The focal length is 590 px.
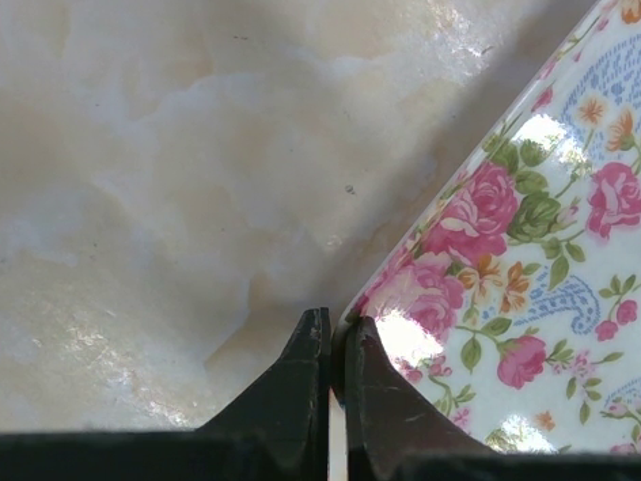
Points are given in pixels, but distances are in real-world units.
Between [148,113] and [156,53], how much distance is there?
1.3cm

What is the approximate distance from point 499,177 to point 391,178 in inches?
1.08

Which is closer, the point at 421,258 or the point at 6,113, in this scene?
the point at 6,113

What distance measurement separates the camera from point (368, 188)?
5.73 inches

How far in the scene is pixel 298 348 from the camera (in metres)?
0.116

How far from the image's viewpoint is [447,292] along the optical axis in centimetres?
15.3

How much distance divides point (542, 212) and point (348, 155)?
2.11 inches

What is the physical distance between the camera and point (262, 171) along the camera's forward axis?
0.462 feet

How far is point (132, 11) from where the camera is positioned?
0.419 feet

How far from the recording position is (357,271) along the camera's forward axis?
5.94 inches

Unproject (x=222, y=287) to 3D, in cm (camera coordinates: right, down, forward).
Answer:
(-2.4, 1.2, 14.7)

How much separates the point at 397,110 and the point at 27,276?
96 millimetres

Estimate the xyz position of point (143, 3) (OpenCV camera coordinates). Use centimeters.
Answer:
(-3.8, -5.1, 12.8)

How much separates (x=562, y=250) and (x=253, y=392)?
10.0 cm

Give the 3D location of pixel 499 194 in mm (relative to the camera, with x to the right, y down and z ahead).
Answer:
(46, -12, 149)

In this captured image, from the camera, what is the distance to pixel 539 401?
0.545 feet

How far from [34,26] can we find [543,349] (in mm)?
149

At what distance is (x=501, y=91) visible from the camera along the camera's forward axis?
0.144m

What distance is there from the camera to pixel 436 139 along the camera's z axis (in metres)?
0.145

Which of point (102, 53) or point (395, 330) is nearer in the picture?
point (102, 53)
